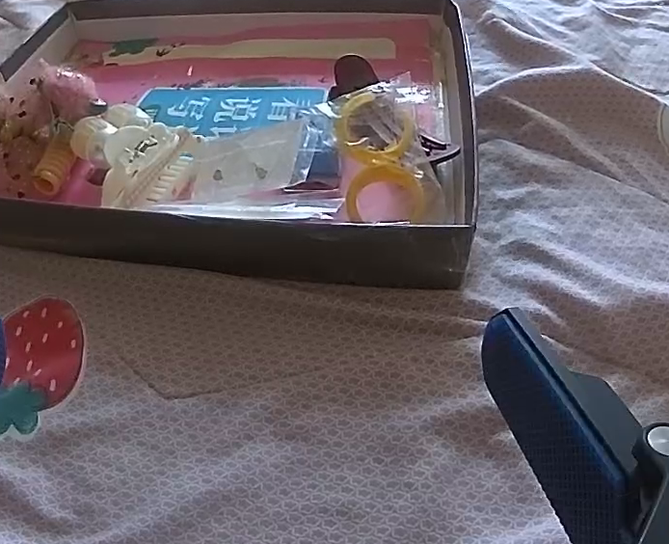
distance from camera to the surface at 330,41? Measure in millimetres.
That's 396 mm.

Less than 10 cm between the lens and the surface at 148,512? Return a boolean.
False

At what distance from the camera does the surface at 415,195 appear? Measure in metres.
Depth: 0.273 m.

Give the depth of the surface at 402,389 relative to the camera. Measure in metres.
I'd estimate 0.224 m.

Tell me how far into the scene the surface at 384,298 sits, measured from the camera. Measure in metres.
The surface at 384,298 sits about 0.254 m away.

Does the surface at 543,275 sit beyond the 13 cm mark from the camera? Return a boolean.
True

